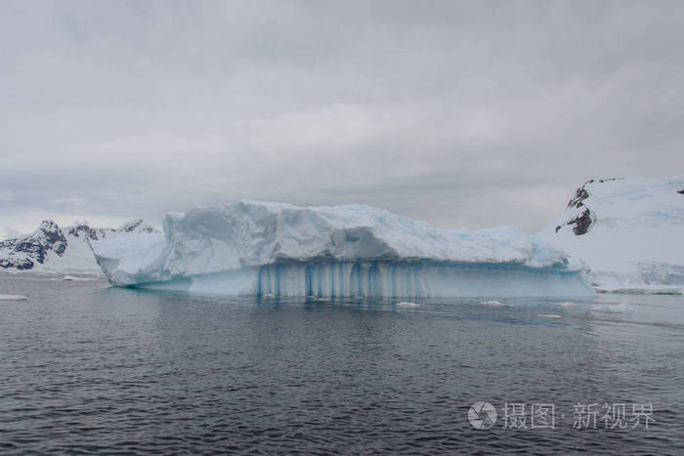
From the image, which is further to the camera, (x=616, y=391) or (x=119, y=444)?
(x=616, y=391)

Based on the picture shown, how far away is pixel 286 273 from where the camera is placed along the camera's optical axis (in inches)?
1569

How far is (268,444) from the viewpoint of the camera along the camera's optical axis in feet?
28.5

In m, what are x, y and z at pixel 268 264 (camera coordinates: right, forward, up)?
(-5.43, 37.12, -2.66)

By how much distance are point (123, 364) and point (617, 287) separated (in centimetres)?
6796

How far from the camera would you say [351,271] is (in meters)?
40.1

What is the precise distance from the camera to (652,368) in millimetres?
14883

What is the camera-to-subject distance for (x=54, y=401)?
10.7m

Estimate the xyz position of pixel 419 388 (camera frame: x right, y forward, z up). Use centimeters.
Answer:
(191, 1238, -393)

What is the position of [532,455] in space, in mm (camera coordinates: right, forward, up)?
(3150, 8359, -3774)

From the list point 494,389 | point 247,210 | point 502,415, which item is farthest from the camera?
point 247,210

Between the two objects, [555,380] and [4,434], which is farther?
[555,380]

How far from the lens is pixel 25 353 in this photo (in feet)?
50.4

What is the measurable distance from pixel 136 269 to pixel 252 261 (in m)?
15.2

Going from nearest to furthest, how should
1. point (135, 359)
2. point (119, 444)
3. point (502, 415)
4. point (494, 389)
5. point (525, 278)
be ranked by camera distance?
point (119, 444), point (502, 415), point (494, 389), point (135, 359), point (525, 278)

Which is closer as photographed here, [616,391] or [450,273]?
[616,391]

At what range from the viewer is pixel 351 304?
34.0m

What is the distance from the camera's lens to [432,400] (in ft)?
37.1

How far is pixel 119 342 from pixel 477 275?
32575mm

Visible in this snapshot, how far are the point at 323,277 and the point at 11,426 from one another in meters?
31.0

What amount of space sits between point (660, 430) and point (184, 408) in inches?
372

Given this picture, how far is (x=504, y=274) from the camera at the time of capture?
45312 mm

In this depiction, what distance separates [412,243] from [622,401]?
2592cm
